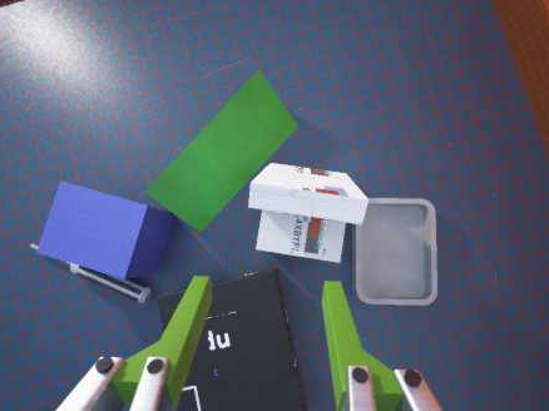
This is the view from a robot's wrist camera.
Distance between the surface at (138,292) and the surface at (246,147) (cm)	16.6
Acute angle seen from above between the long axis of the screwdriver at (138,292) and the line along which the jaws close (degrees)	21
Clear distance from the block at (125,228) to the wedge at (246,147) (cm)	0.4
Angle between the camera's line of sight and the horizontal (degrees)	80
